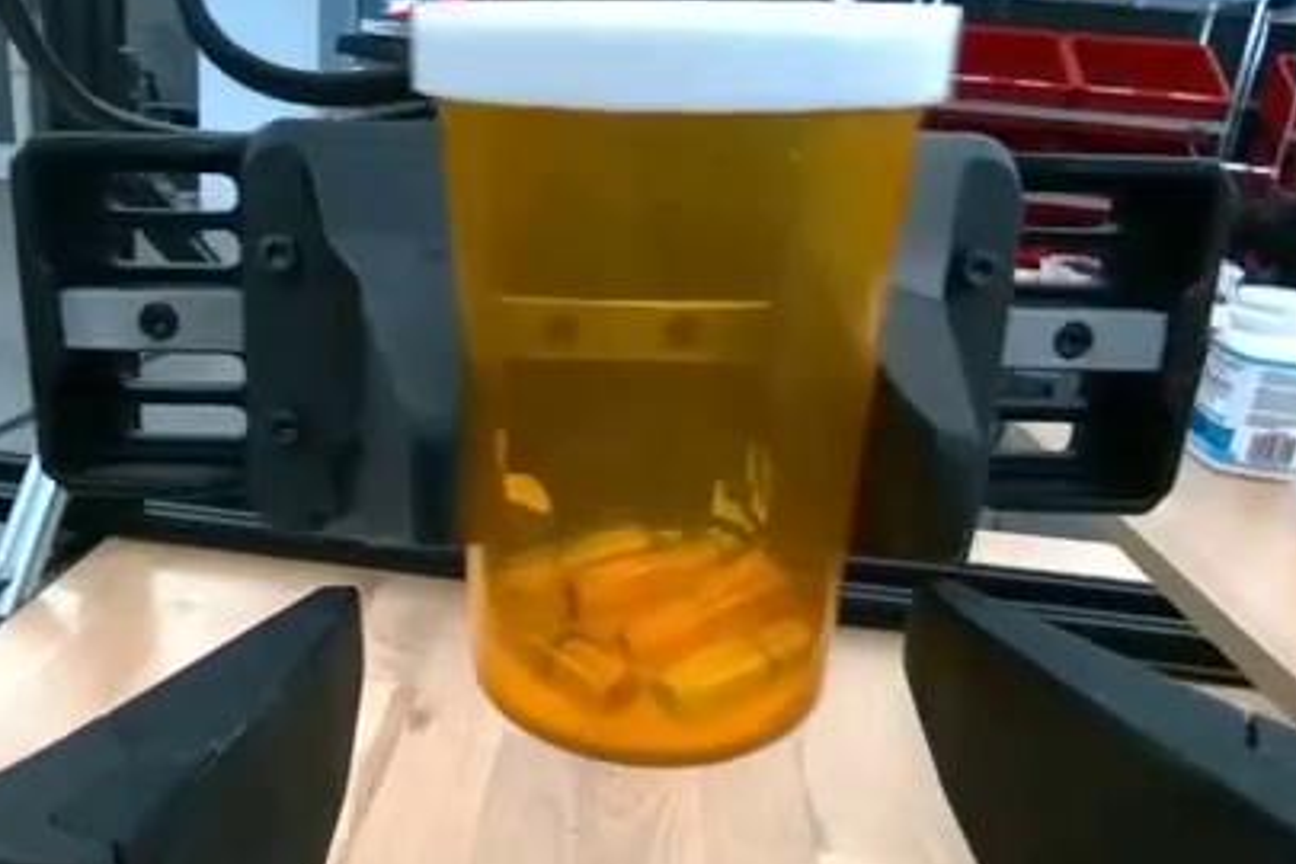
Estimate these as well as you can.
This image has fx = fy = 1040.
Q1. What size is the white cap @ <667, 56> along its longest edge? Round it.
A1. In the real world, the longest dimension of the white cap @ <667, 56> is about 4 centimetres.

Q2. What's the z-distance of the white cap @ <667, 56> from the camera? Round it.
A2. Along the camera's viewing axis, the white cap @ <667, 56> is 7 centimetres out.

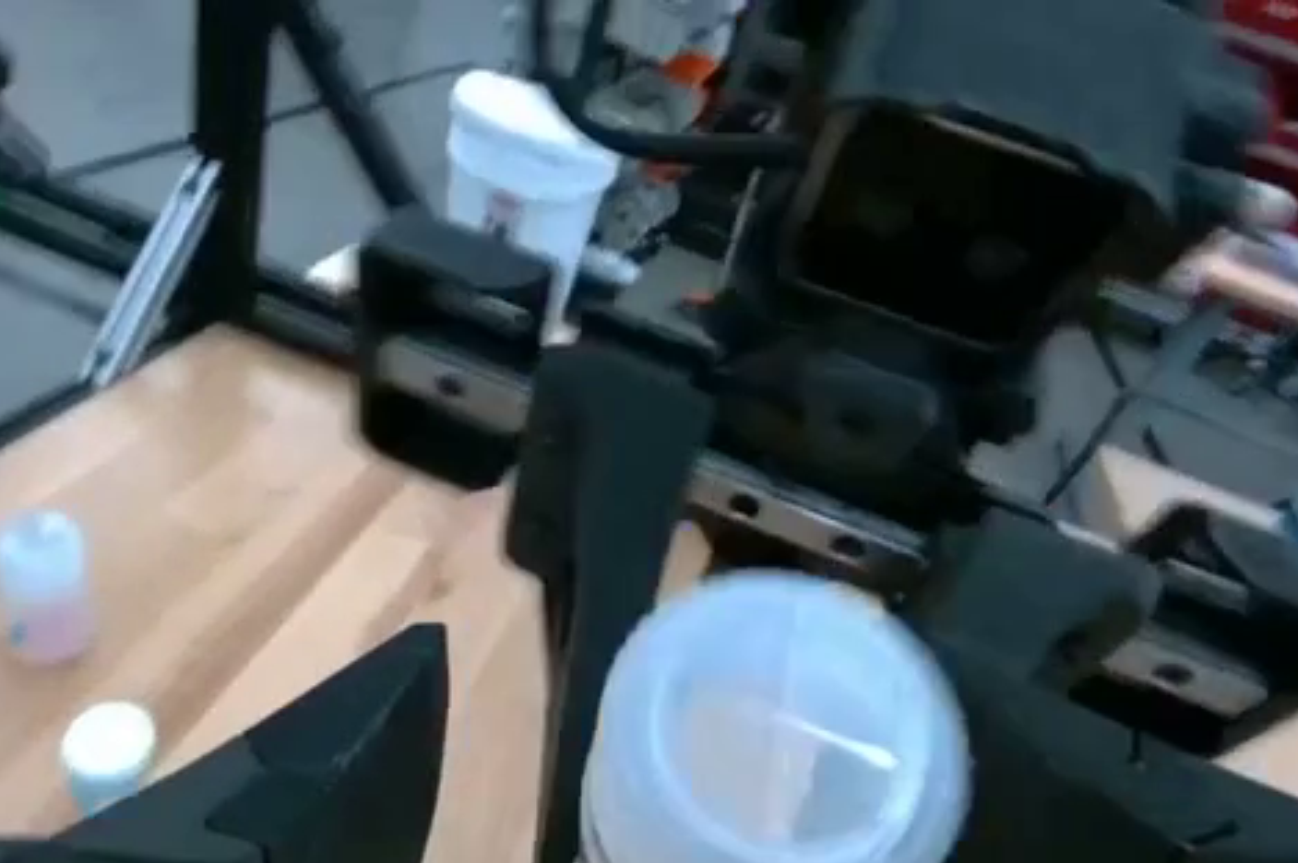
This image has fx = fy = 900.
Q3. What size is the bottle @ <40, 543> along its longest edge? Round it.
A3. In the real world, the longest dimension of the bottle @ <40, 543> is about 6 centimetres.

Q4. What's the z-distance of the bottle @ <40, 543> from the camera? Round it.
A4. Along the camera's viewing axis, the bottle @ <40, 543> is 34 centimetres out.

